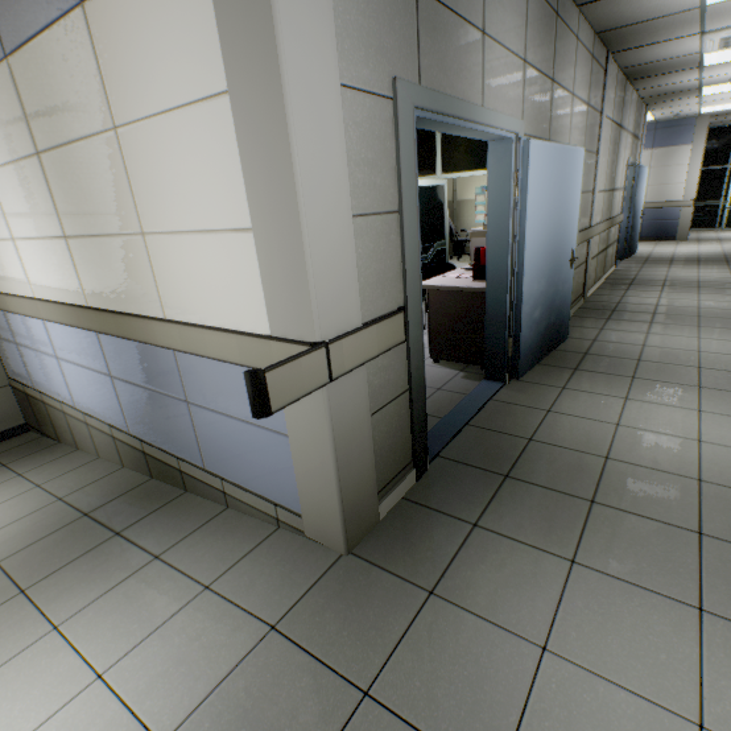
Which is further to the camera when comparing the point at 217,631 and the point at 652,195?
the point at 652,195

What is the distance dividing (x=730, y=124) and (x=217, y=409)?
60.2ft

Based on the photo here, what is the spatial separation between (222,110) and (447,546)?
7.28 ft

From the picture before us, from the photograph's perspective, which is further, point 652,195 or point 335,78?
point 652,195

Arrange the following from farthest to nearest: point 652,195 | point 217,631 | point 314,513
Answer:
1. point 652,195
2. point 314,513
3. point 217,631

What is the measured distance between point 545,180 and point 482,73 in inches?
50.0

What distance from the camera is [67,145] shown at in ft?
8.20

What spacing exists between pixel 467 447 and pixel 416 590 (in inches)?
49.1

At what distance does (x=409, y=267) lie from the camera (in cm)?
223

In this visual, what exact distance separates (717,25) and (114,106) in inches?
251

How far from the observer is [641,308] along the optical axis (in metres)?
5.91

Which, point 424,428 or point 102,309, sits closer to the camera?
point 424,428

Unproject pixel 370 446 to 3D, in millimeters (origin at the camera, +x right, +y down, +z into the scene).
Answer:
(29, 420, 2184)

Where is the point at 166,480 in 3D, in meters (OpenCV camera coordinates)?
(-1.50, 0.88, 3.29)

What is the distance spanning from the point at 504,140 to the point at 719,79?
732 cm

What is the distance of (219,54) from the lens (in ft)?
5.26

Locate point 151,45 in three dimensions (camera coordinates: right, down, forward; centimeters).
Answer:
(-89, -133, 181)

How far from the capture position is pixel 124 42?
6.25 feet

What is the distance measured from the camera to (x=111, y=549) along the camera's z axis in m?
2.63

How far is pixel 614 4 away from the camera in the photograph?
3946mm

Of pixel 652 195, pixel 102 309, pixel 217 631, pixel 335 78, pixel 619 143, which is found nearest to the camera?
pixel 335 78

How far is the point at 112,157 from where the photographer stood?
2.27 m

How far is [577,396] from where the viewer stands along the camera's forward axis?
11.7ft
